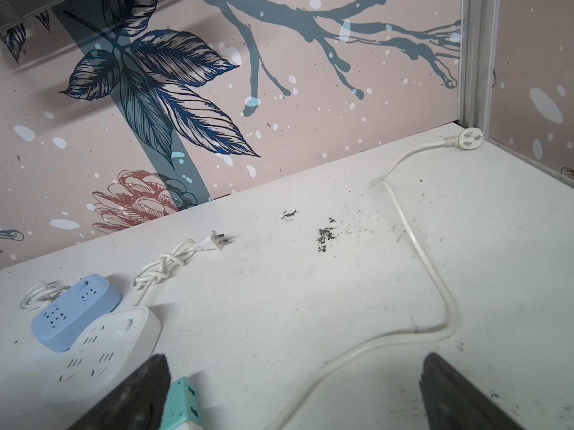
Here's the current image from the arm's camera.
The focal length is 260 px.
- If paper is unrolled rightward across the image from beyond both, which of the white square socket block @ (112, 347) or the plug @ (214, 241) vanishes under it first?
A: the plug
B: the white square socket block
- B
- Facing the camera, which way do I nudge the plug so it gets nearer the white square socket block @ (112, 347), my right or left?
A: right
B: left
- A
